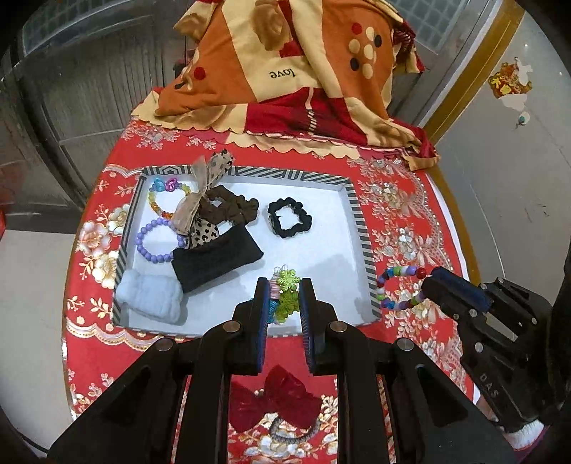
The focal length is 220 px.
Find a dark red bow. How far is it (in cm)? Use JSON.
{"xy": [284, 397], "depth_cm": 19.7}
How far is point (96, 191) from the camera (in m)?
0.257
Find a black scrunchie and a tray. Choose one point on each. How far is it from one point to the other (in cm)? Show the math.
Black scrunchie: pixel (304, 224), depth ≈ 31.5 cm
Tray: pixel (332, 253), depth ≈ 31.6 cm
Gap in the image plane ≈ 5.9 cm
Depth gap = 31.6 - 31.5 = 0.1 cm
Total distance = sqrt(gap in the image plane^2 + depth gap^2) = sqrt(5.9^2 + 0.1^2) = 5.9 cm
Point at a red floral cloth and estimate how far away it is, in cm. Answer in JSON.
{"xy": [405, 220], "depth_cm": 39.0}
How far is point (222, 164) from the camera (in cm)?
27.9
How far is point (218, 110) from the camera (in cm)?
37.2
